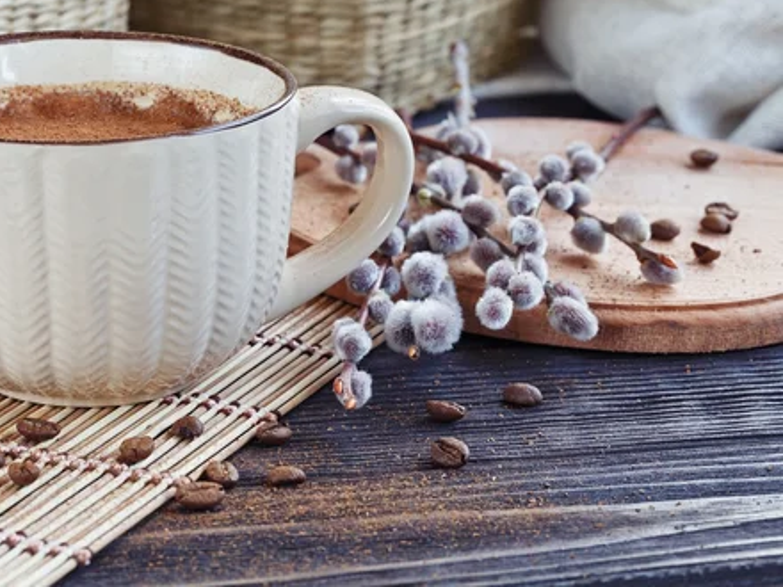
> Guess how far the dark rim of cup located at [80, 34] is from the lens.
Close to 55.3 cm.
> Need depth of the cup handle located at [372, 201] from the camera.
I'd estimate 54.5 cm.
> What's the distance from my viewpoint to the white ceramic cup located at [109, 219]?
That's 49.1 cm.
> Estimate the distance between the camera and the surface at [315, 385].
It's roughly 54.3 cm from the lens.
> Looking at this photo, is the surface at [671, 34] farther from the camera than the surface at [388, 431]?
yes
